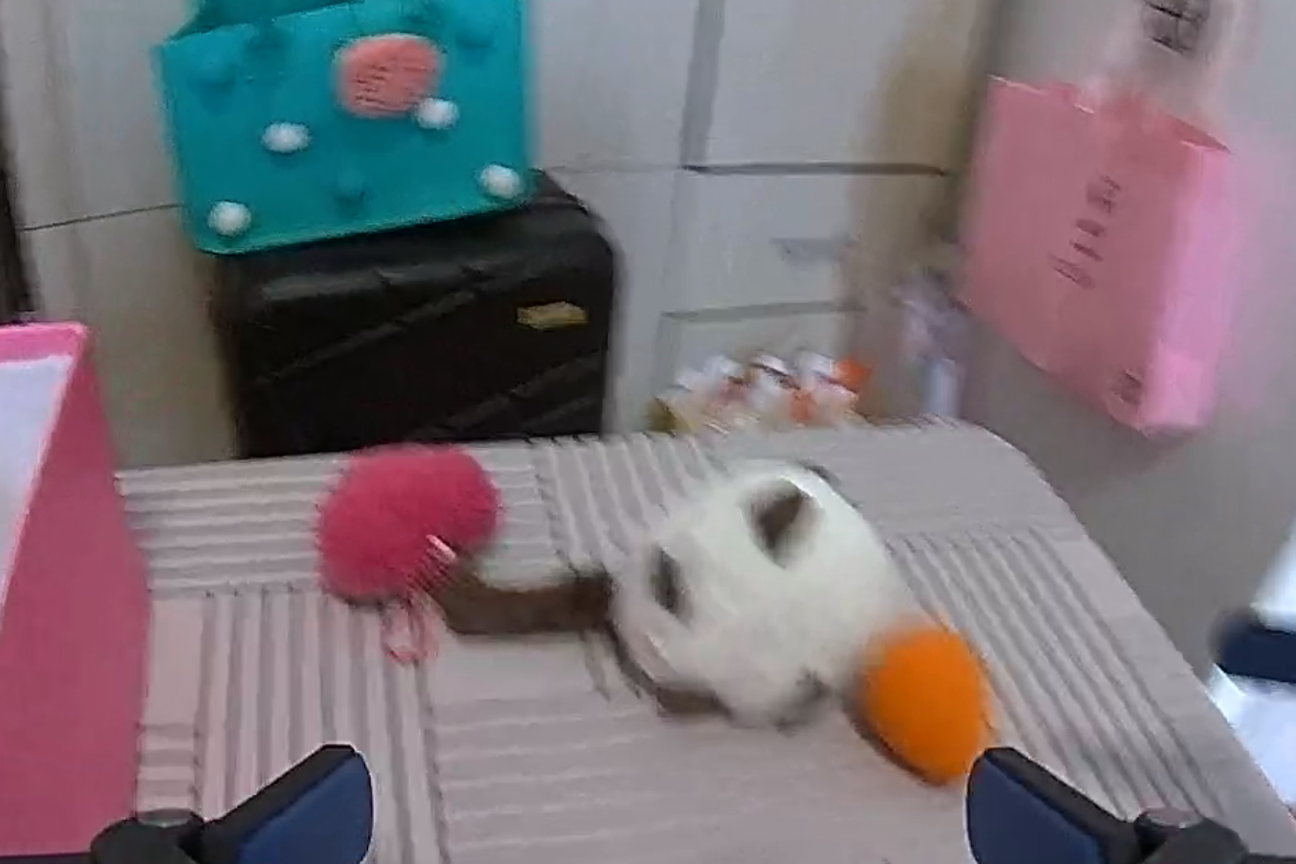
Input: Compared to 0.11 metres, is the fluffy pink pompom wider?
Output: no
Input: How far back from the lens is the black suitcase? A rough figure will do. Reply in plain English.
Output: The distance from the camera to the black suitcase is 0.85 metres.
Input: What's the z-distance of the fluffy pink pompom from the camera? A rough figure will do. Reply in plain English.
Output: The range from the camera to the fluffy pink pompom is 0.33 metres.
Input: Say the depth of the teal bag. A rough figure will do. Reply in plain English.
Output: The image puts the teal bag at a depth of 0.70 metres.
